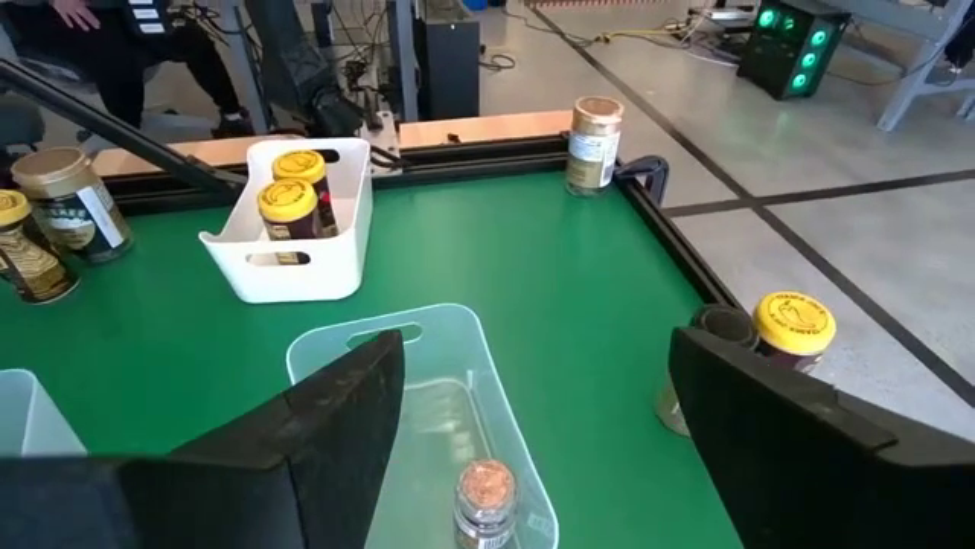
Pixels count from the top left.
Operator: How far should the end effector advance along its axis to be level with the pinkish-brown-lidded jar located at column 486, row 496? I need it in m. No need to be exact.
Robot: 0.13 metres.
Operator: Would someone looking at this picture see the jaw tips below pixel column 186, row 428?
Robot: No.
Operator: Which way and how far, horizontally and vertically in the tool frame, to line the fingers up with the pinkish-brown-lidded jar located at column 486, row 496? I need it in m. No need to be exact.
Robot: Left: 0.01 metres; down: 0.17 metres.
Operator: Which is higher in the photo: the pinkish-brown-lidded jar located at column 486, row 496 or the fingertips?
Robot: The fingertips.
